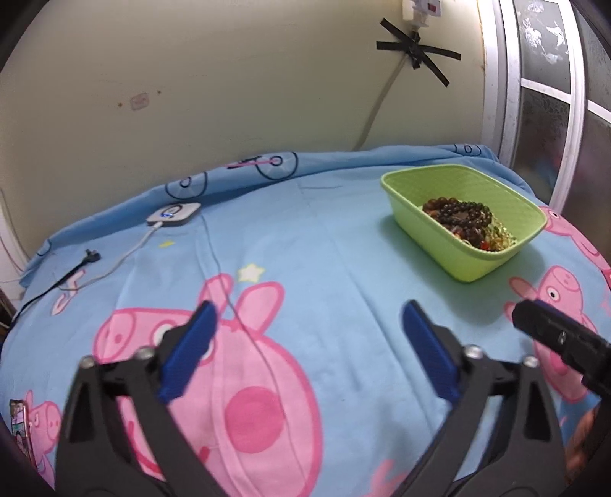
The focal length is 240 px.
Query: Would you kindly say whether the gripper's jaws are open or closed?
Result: The gripper's jaws are open.
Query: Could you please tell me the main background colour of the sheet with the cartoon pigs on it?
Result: The sheet's background is light blue.
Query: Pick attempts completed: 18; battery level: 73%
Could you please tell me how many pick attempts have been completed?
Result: 18 pick attempts have been completed.
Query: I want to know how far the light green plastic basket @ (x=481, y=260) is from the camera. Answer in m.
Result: 0.145 m
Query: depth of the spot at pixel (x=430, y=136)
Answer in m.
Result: 0.429 m
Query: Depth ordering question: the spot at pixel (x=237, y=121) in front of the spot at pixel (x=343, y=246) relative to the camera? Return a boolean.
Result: False
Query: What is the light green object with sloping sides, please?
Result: A plastic basket.
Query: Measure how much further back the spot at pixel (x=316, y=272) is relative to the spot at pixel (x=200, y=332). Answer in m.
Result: 0.139 m
